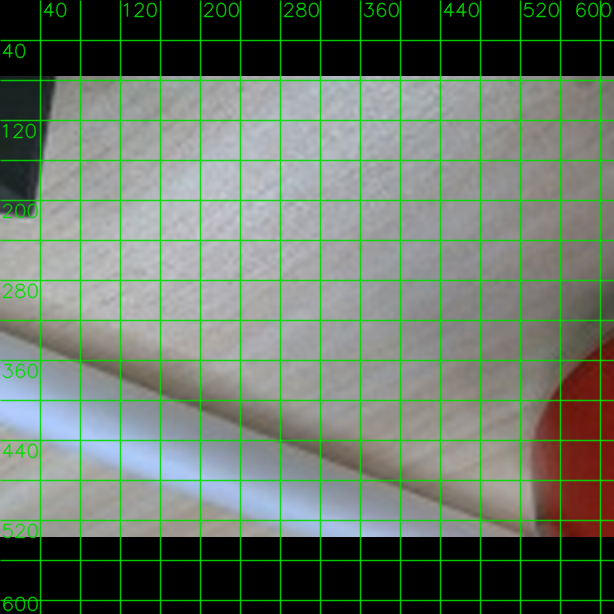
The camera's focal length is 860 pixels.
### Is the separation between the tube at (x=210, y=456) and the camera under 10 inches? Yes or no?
Yes

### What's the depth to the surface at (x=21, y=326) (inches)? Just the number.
5

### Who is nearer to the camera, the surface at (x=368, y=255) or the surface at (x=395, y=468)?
surface at (x=368, y=255)

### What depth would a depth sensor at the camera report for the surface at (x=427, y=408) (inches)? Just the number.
5

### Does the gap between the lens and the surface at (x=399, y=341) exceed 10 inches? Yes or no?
No

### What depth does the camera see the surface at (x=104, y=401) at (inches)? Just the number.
5

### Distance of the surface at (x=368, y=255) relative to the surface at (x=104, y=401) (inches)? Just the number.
2

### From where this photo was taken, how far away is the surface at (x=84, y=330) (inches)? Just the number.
5

